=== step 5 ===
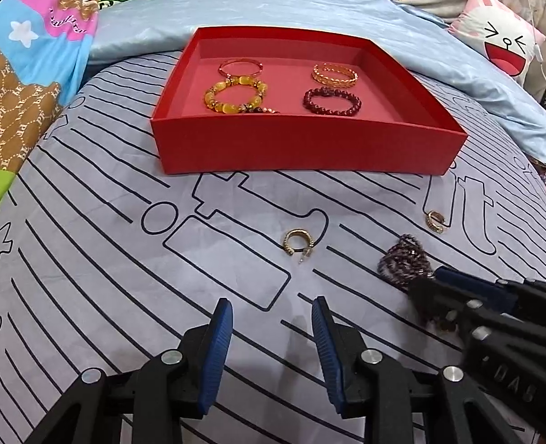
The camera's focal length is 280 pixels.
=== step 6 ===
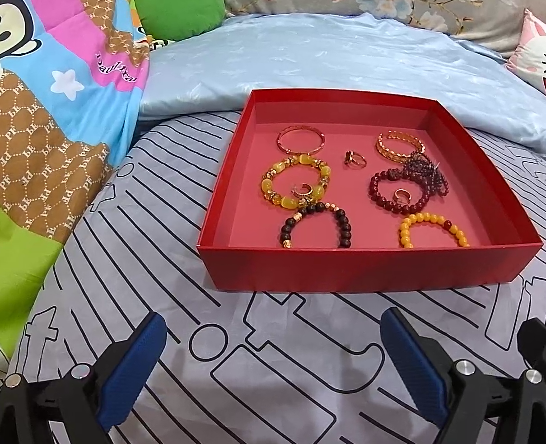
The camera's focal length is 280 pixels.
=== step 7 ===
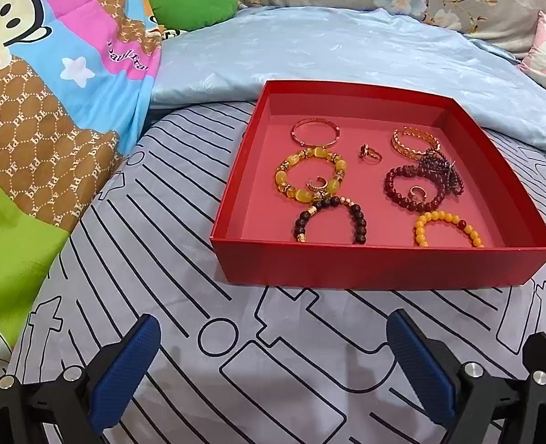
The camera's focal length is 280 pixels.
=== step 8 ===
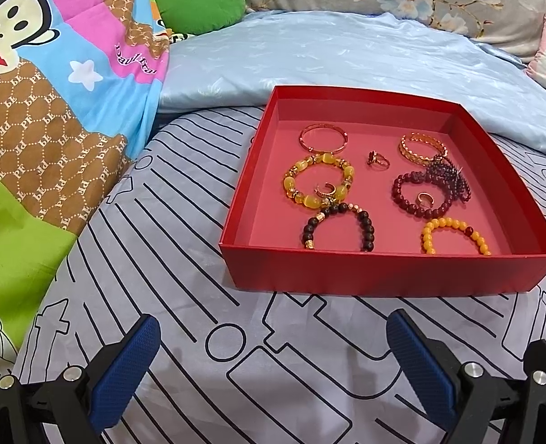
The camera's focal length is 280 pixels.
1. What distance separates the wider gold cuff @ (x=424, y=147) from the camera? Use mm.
~285 mm
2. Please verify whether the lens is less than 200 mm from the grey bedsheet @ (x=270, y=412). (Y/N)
Y
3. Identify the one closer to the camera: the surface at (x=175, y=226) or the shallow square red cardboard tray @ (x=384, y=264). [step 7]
the shallow square red cardboard tray @ (x=384, y=264)
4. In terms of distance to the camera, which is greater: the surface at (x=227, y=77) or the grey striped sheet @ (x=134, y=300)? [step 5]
the surface at (x=227, y=77)
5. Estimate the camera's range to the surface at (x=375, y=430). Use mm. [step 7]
~115 mm
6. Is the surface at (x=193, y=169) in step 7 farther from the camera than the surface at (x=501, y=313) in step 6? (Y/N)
Y
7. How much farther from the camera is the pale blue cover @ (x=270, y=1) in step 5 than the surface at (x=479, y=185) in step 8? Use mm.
255 mm
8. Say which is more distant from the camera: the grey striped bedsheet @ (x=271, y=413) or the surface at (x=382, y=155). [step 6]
the surface at (x=382, y=155)
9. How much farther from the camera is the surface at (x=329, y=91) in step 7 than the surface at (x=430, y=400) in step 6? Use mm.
242 mm
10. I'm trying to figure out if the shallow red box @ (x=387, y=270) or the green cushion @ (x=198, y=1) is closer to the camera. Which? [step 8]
the shallow red box
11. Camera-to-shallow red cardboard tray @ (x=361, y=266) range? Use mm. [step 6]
~151 mm
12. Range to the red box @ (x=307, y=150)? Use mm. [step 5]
~189 mm
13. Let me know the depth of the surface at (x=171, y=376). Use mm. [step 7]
~142 mm
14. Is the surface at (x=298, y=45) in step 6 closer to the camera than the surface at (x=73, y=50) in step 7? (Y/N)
N
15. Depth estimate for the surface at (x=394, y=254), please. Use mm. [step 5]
~169 mm
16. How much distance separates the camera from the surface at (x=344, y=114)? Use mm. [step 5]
~253 mm
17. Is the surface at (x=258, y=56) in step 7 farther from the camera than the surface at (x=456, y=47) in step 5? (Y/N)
N
